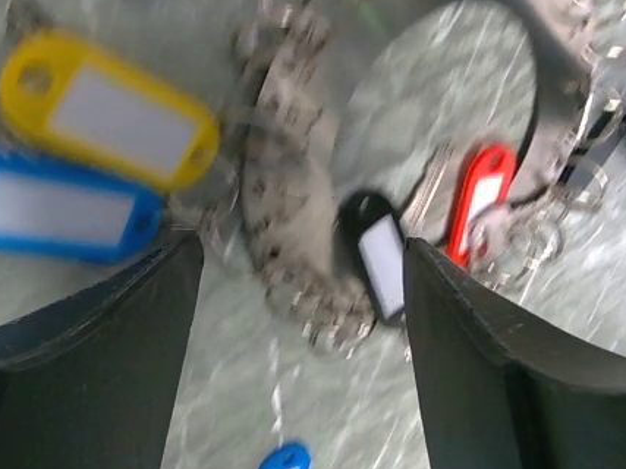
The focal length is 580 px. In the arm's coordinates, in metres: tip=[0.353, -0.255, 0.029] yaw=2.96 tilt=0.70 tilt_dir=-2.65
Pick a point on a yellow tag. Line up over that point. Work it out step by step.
Yellow tag: at (74, 100)
Going straight down, the gripper lands at: (267, 217)
Error right in the image ≈ -0.045 m
Error up in the image ≈ 0.044 m
Image right, in the arm's axes = (cos(yaw), sin(yaw)) = (cos(2.96), sin(2.96)) = (-0.984, 0.181)
Image up, in the arm's axes = (-sin(yaw), cos(yaw)) = (-0.181, -0.984)
Move = error right × image right + error up × image up = -0.045 × (-0.984, 0.181) + 0.044 × (-0.181, -0.984) = (0.036, -0.051) m
Goal = tip + move = (0.353, -0.255) + (0.036, -0.051) = (0.389, -0.306) m
Length of the move = √(0.036² + (-0.051)²) = 0.062 m
Lined up before moving (within 0.02 m)? 0.062 ≥ 0.02, so no
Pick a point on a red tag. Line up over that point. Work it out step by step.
Red tag: at (490, 172)
Going straight down, the gripper lands at: (267, 217)
Error right in the image ≈ 0.083 m
Error up in the image ≈ -0.005 m (measured parallel to the ground, though from here the point appears above the landing spot)
Image right, in the arm's axes = (cos(yaw), sin(yaw)) = (cos(2.96), sin(2.96)) = (-0.984, 0.181)
Image up, in the arm's axes = (-sin(yaw), cos(yaw)) = (-0.181, -0.984)
Move = error right × image right + error up × image up = 0.083 × (-0.984, 0.181) + (-0.005) × (-0.181, -0.984) = (-0.081, 0.020) m
Goal = tip + move = (0.353, -0.255) + (-0.081, 0.020) = (0.272, -0.235) m
Length of the move = √((-0.081)² + 0.020²) = 0.083 m
Lined up before moving (within 0.02 m)? 0.083 ≥ 0.02, so no
